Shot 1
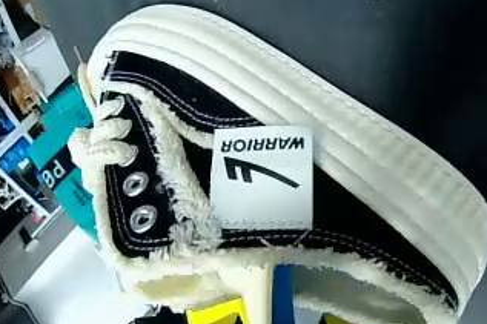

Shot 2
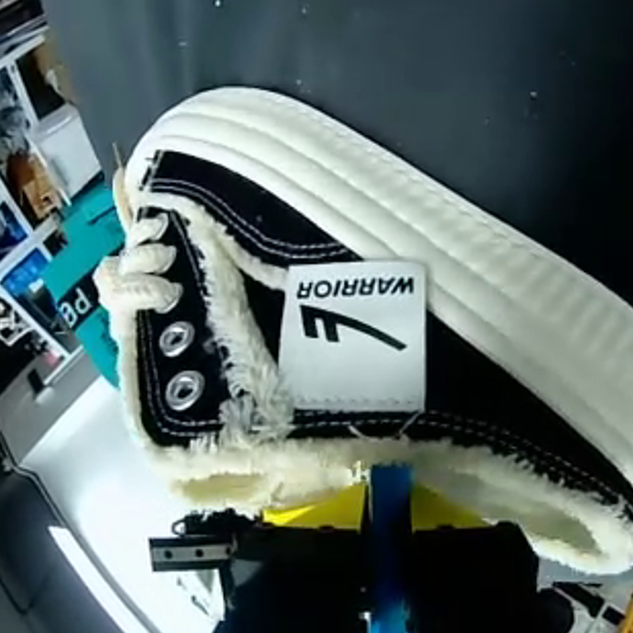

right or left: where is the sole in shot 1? right
